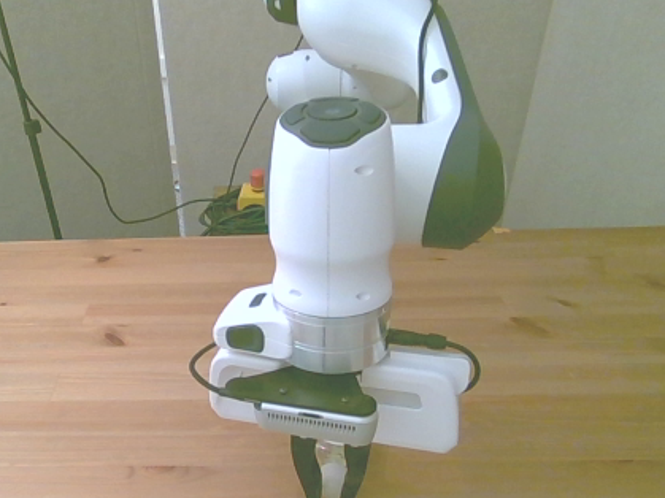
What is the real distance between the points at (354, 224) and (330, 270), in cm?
3.5
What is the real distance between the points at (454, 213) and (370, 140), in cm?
11.2
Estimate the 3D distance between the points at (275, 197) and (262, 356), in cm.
13.0
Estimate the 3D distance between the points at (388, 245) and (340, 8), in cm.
27.5
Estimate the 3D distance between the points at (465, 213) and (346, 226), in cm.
11.6
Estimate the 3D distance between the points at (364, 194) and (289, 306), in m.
0.10
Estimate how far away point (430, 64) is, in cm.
52.7
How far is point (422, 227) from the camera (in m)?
0.47
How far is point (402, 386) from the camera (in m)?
0.46
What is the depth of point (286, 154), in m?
0.39
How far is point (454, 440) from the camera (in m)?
0.46
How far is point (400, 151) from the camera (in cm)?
46.2
